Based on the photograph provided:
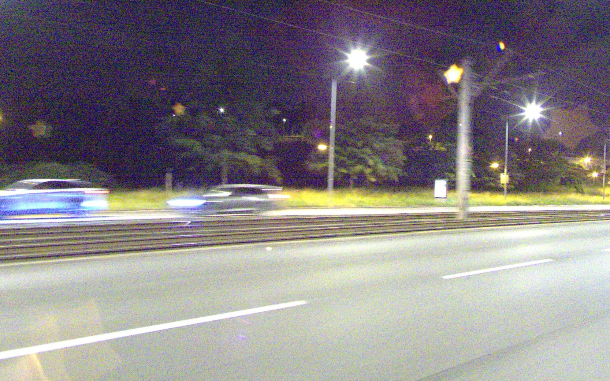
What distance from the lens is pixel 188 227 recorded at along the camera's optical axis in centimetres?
1038

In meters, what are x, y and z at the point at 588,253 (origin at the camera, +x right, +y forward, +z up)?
(6.24, 8.00, -1.32)

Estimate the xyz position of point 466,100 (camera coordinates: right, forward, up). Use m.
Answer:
(7.54, 16.82, 4.02)

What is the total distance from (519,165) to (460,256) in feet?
235

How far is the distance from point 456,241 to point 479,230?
2357 millimetres

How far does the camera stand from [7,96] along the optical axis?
48627 millimetres

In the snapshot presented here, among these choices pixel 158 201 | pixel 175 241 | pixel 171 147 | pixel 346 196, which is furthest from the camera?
pixel 171 147

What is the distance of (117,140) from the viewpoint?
39.8 meters

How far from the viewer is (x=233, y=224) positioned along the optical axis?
39.2 ft

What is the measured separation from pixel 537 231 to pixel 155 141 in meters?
40.5

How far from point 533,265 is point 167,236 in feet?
26.4

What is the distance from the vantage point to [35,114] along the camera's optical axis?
167 feet

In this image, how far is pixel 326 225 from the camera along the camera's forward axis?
1170 cm

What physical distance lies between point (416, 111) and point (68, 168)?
4074cm

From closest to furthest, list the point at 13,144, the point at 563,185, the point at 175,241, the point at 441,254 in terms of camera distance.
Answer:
the point at 441,254 < the point at 175,241 < the point at 13,144 < the point at 563,185

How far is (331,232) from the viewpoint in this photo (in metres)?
9.82

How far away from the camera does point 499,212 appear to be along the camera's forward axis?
20279mm

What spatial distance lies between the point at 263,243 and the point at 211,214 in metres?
7.31

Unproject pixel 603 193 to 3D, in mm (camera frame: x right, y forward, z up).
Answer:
(59276, 72103, -521)

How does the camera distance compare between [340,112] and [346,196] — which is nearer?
[346,196]

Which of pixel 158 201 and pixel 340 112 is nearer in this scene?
pixel 158 201

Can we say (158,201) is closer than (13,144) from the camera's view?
Yes

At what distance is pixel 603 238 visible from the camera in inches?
399
